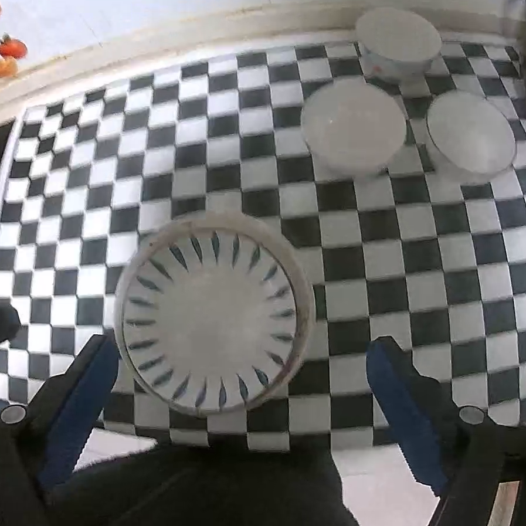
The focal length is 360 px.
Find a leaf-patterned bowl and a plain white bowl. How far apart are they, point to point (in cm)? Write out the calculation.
Leaf-patterned bowl: at (215, 300), depth: about 36.4 cm
Plain white bowl: at (401, 43), depth: about 36.8 cm
Offset across the image: about 38.0 cm
Depth offset = 36.8 - 36.4 = 0.4 cm
Total distance = sqrt(offset across the image^2 + depth offset^2) = sqrt(38.0^2 + 0.4^2) = 38.0 cm
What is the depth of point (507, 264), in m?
0.33
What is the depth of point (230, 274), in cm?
36.3
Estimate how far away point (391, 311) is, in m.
0.34
